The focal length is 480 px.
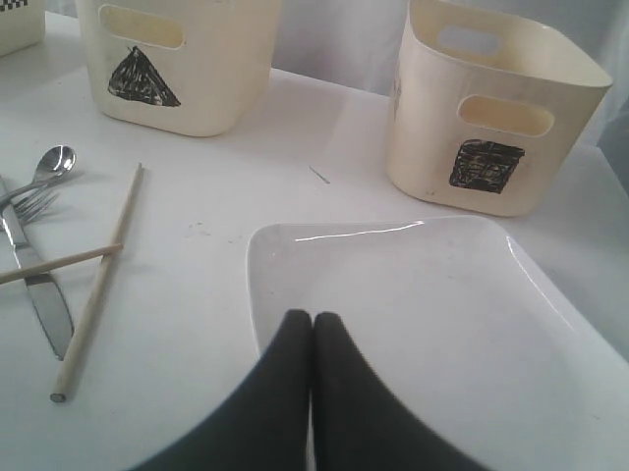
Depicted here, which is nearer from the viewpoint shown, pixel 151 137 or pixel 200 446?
pixel 200 446

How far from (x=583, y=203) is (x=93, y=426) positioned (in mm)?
516

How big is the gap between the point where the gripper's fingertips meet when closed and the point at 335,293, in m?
0.24

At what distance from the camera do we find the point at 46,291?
312 mm

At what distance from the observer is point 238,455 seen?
0.199 feet

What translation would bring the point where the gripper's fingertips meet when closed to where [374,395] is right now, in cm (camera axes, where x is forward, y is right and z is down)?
(-4.0, 1.1, -0.2)

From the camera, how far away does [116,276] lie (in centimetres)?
33.6

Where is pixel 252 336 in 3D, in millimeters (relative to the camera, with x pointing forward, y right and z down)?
(315, -40, 79)

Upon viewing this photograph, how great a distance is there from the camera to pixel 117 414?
0.852ft

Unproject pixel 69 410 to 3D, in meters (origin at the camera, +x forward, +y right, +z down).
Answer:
(0.257, -0.128, 0.103)

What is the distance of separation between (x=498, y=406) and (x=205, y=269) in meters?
0.22

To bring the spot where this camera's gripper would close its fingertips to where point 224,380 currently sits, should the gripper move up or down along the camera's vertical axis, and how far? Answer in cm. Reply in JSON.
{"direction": "down", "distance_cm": 6.5}

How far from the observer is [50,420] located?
252mm

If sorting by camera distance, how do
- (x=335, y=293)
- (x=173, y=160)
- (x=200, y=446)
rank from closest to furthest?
(x=200, y=446), (x=335, y=293), (x=173, y=160)

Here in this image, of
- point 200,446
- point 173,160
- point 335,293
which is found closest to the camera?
point 200,446

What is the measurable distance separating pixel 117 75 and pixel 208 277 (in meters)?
0.22

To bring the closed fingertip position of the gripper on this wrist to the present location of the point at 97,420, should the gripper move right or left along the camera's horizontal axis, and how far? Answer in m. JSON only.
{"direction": "left", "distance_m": 0.112}

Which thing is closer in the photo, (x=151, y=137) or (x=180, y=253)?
(x=180, y=253)

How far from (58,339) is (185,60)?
0.26 meters

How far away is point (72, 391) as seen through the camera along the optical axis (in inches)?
10.47

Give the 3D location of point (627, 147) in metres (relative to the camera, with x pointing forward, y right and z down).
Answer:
(0.711, 0.457, -0.099)

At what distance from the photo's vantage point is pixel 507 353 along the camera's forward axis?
341 millimetres

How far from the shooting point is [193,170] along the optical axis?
1.507 ft

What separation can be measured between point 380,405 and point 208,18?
1.289 feet

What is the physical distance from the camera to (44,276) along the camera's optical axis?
32.1 centimetres

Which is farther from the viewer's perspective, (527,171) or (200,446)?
(527,171)

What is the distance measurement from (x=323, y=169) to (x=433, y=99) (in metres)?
0.14
